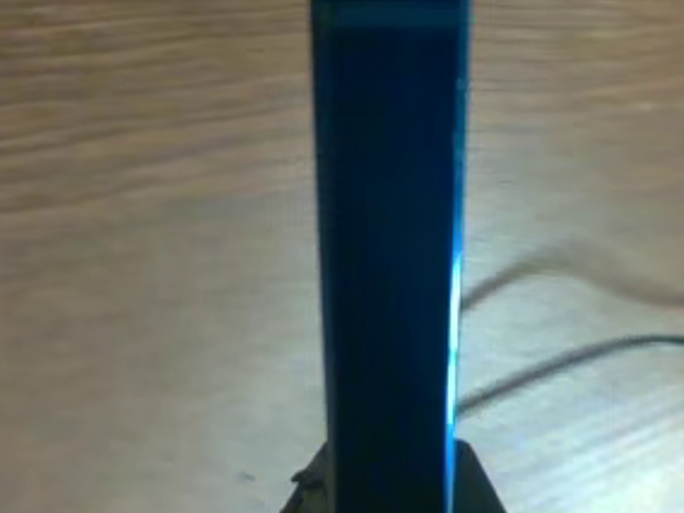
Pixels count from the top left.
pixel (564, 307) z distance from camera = 0.307 m
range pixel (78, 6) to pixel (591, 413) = 0.261 m
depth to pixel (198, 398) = 0.238 m
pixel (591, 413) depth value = 0.338 m
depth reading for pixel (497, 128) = 0.262 m
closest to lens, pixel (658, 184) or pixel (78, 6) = Pixel (78, 6)
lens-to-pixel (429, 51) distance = 0.047 m
